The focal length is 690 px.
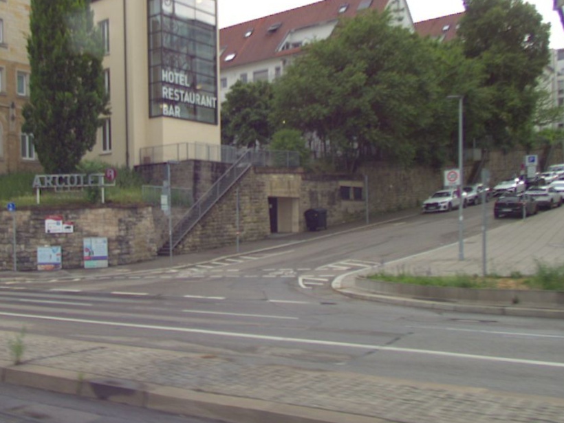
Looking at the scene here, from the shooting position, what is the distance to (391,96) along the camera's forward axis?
5288 centimetres

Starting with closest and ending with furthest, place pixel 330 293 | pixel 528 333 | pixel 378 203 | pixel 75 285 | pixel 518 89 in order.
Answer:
pixel 528 333
pixel 330 293
pixel 75 285
pixel 378 203
pixel 518 89

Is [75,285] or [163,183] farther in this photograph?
[163,183]

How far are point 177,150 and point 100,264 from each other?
500 inches

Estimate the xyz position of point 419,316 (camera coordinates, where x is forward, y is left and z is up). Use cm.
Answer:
(1562, -289, -221)

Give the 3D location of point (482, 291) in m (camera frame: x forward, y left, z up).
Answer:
(16.83, -4.46, -1.80)

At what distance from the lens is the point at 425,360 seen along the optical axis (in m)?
9.27

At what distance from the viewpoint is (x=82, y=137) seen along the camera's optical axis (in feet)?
117

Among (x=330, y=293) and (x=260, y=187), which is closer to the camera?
(x=330, y=293)

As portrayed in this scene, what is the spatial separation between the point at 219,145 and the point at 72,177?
11.4 meters

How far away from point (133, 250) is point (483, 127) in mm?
46628

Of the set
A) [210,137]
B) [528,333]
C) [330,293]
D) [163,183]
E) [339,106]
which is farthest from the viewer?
[339,106]

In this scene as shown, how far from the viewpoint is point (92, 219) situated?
1236 inches

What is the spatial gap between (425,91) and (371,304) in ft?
122

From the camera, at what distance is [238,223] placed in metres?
39.9

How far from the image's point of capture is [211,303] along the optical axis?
17909mm

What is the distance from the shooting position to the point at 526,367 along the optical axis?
29.3ft

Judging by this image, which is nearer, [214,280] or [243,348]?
[243,348]

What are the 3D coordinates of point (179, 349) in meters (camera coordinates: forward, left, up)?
(9.69, 1.45, -1.92)

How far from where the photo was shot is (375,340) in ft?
36.7

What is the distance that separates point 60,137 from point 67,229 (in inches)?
249

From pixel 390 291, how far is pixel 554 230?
2127 centimetres

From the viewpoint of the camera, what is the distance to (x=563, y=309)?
15695mm
